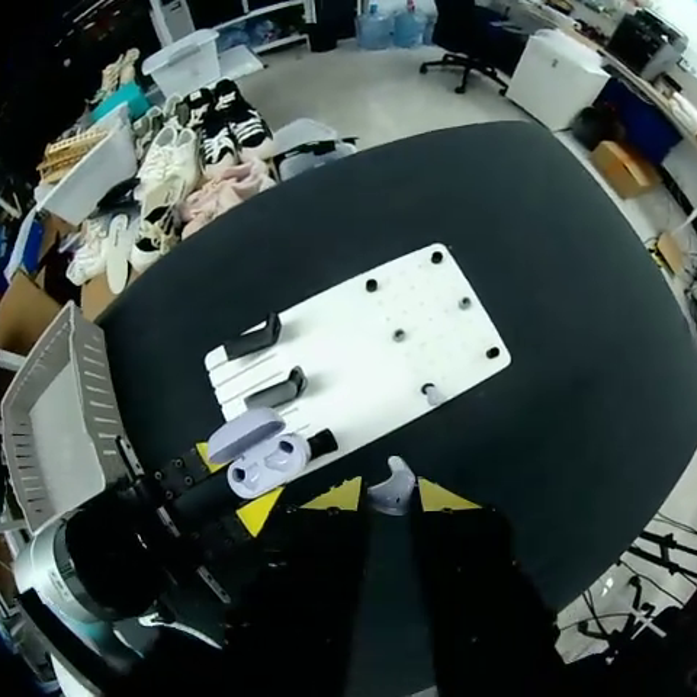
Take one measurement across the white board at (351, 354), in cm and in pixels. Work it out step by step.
Physical span ≈ 16.1 cm
Edge pixels: (321, 293), (390, 432)
Span in pixels = √((390 − 321)² + (432 − 293)²) = 155 px
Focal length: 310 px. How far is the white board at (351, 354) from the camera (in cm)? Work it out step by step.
Depth = focal length × physical span ÷ span in pixels = 310 × 16.1 ÷ 155 = 32.2 cm
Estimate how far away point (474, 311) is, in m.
0.322
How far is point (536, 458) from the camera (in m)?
0.307
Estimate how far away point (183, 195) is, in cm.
54.7
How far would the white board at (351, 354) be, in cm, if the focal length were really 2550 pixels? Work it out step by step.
Depth = focal length × physical span ÷ span in pixels = 2550 × 16.1 ÷ 155 = 264.9 cm
